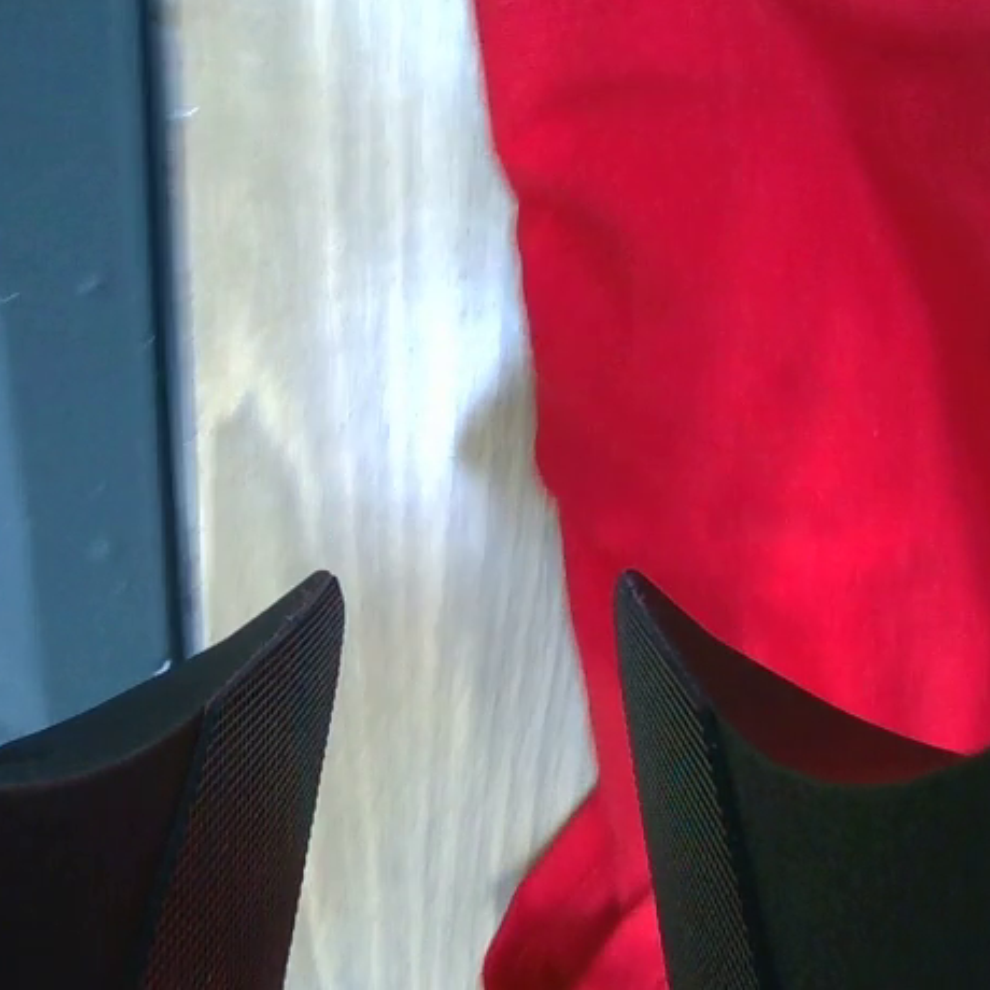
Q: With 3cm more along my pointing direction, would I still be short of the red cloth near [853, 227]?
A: Yes
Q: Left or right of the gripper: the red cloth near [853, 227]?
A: Right
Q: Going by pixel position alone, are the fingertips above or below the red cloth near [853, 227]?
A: Below
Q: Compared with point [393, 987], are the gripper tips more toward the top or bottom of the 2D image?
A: Top
